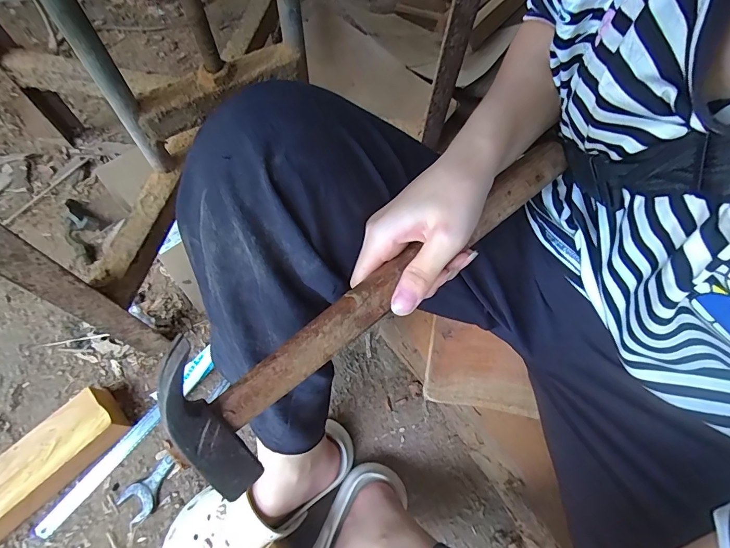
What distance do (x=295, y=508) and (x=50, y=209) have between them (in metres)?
0.650

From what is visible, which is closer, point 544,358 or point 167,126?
point 544,358

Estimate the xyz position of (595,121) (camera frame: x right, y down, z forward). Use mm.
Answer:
(143, -95, 238)

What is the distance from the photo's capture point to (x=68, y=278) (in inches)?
14.30

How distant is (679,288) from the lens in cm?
20.9

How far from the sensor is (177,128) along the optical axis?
458 millimetres

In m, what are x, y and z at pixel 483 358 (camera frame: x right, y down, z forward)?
(0.157, 0.112, 0.508)

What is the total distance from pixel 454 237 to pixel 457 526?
439 millimetres

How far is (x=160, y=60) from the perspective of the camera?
85.5 cm

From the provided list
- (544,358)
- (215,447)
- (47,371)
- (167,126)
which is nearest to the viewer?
(215,447)

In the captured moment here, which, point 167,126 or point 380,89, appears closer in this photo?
point 167,126

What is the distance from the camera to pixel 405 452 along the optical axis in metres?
0.535

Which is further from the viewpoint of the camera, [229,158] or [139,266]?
[139,266]

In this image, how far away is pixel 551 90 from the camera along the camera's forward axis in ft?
1.008

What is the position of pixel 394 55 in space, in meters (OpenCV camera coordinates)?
(0.060, -0.438, 0.768)

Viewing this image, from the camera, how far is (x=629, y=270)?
0.272m

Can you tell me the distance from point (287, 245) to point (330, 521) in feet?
1.178

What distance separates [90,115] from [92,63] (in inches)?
21.19

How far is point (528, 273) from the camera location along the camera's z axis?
391 millimetres

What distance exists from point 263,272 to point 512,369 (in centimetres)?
37.4

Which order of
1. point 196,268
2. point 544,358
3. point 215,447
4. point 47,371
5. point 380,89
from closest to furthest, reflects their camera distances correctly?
point 215,447, point 196,268, point 544,358, point 47,371, point 380,89

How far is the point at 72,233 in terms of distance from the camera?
658 mm

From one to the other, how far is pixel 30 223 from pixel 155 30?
0.541 meters
